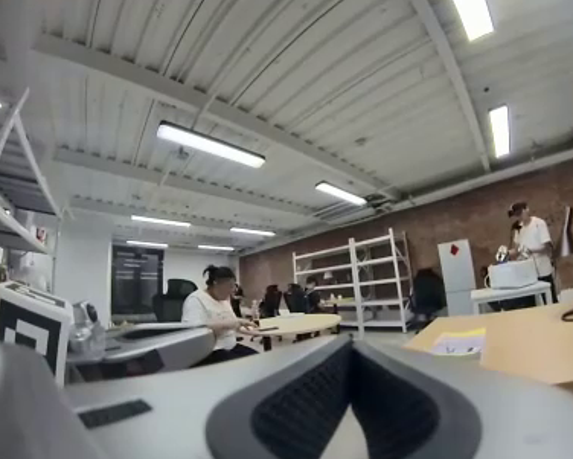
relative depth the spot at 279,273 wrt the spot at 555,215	3.96 m.
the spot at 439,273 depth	3.73 m.
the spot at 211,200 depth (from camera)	4.78 m.
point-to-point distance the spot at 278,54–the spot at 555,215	4.66 m.
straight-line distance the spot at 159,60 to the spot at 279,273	5.18 m.
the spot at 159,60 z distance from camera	1.68 m.
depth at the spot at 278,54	1.65 m.
